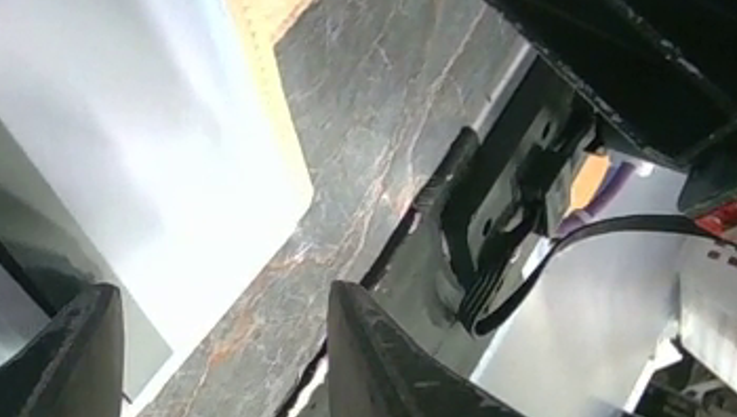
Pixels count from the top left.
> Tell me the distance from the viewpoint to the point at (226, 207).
17.2 cm
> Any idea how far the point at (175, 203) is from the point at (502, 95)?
15.7 cm
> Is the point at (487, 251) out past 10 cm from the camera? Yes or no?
yes
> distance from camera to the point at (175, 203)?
15.8 cm
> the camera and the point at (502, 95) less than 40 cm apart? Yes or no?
yes
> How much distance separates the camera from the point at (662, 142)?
17.3 cm
